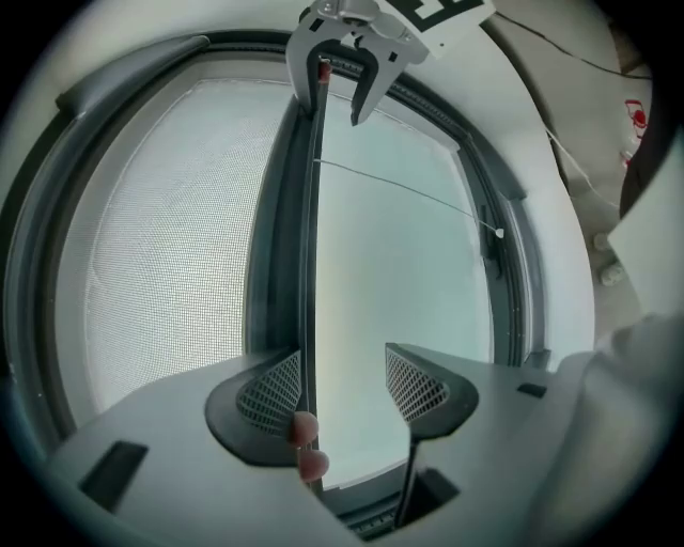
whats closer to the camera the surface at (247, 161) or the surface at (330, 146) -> the surface at (247, 161)
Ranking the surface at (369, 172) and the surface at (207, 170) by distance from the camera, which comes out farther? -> the surface at (369, 172)
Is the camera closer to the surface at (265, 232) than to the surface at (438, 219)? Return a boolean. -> true
